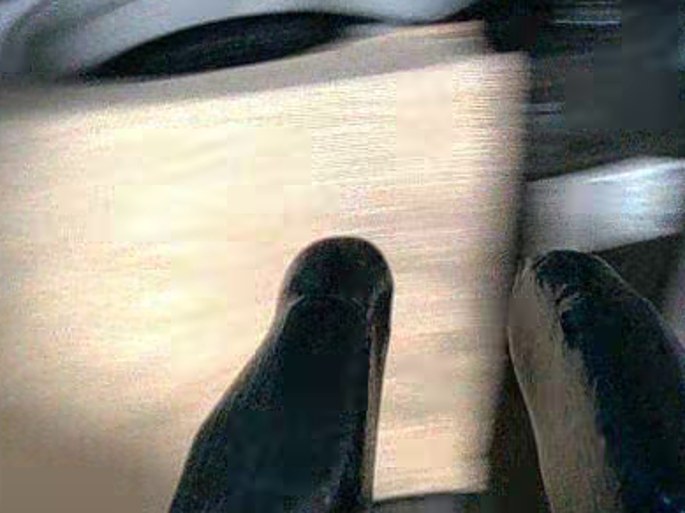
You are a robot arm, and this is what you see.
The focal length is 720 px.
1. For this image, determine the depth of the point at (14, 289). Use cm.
37.8 centimeters
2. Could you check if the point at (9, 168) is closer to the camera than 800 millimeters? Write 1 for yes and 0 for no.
1
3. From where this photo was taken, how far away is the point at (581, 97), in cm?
32.2 centimeters
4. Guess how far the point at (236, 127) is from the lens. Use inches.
13.2 inches
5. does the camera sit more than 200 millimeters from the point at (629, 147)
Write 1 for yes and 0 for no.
1
